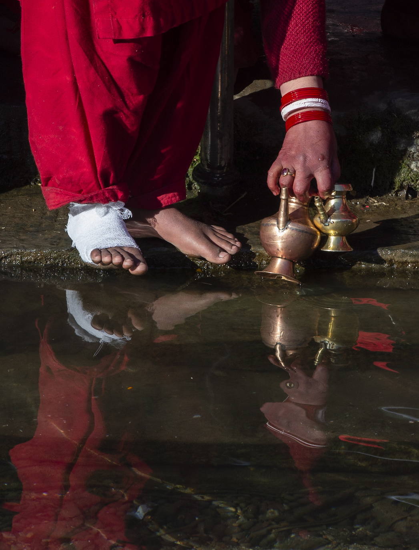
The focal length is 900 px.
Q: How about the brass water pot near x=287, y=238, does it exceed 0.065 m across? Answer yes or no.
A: Yes.
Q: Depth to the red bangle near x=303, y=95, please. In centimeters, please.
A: 125.0 cm.
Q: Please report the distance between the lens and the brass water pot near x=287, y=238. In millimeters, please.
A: 1276 mm.
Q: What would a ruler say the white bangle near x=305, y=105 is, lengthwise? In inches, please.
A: 2.6 in.
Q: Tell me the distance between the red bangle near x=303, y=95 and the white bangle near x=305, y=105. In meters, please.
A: 0.015 m.
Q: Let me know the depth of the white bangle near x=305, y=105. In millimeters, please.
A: 1246 mm.
